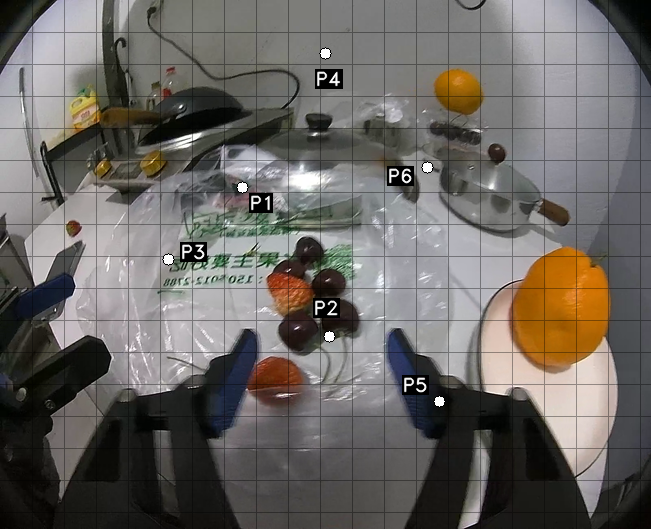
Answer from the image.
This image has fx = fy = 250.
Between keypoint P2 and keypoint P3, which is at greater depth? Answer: Keypoint P3.
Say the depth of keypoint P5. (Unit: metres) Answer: 0.066 m.
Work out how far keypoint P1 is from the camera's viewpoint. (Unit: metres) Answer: 0.258 m.
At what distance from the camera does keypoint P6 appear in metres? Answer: 0.444 m.
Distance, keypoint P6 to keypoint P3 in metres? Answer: 0.472 m.
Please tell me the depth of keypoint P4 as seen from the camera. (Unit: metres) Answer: 0.450 m.
